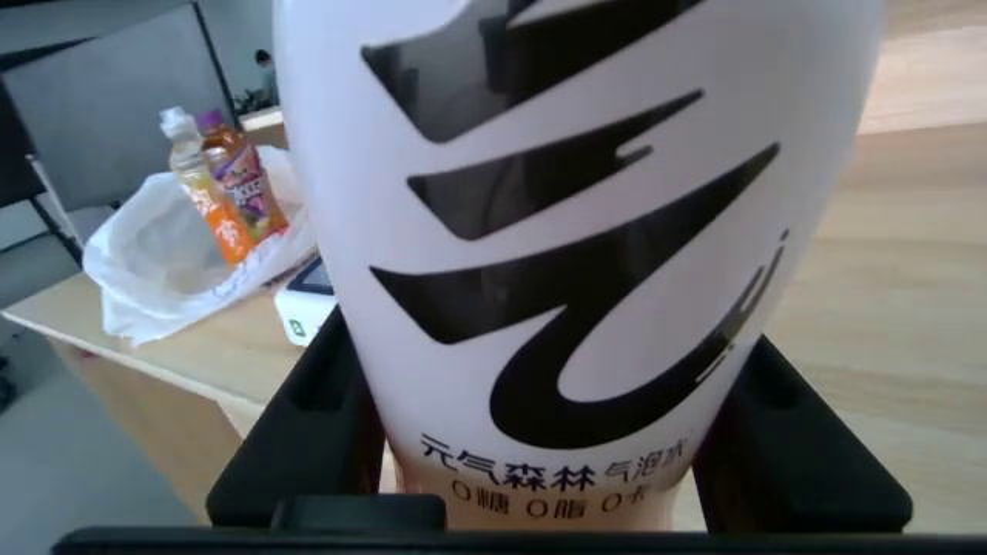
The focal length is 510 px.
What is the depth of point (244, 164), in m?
0.613
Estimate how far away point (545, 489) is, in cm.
7.7
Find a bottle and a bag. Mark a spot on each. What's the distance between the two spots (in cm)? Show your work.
Bottle: at (238, 171), depth ~ 61.2 cm
Bag: at (159, 270), depth ~ 71.8 cm
Gap across the image ~ 20.1 cm
Depth gap = 71.8 - 61.2 = 10.6 cm
Straight-line distance = sqrt(gap across the image**2 + depth gap**2) = sqrt(20.1**2 + 10.6**2) = 22.7 cm
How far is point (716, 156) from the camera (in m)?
0.050
